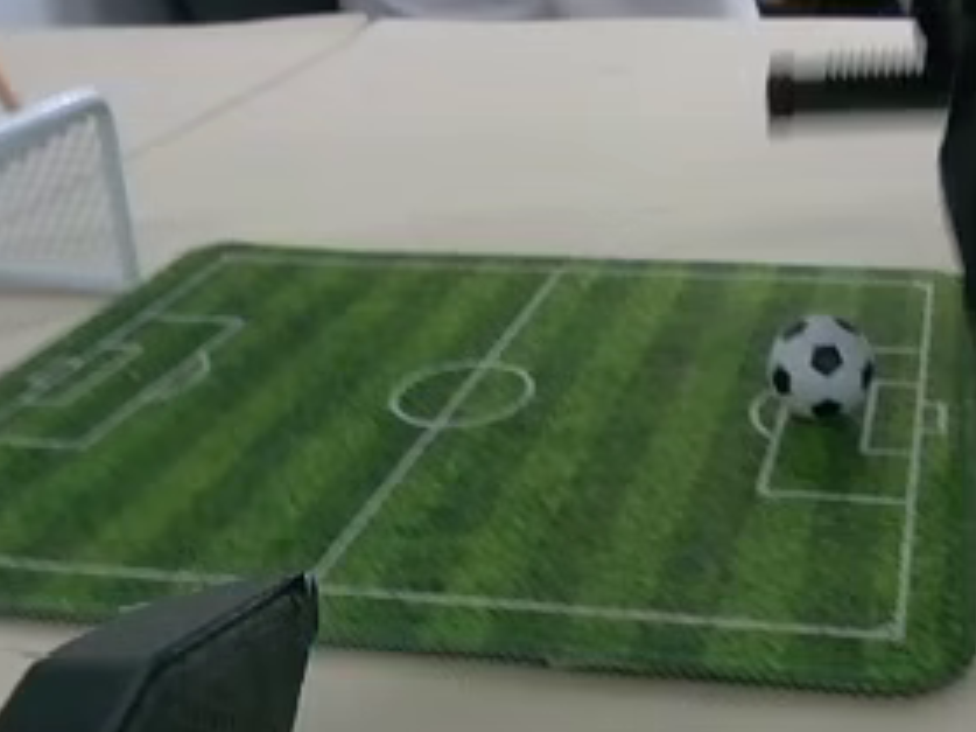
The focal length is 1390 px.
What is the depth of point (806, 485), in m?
0.28
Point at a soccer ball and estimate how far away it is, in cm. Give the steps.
Location: (816, 362)
Opposite edges: (823, 316), (823, 418)
Size in the image = 418 − 316 = 102 px
Physical size ≈ 2.2 cm
Depth = focal length × physical size / size in the image = 1390 × 2.2 / 102 = 30.0 cm
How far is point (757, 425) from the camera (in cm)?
29.9
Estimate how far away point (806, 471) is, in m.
0.28
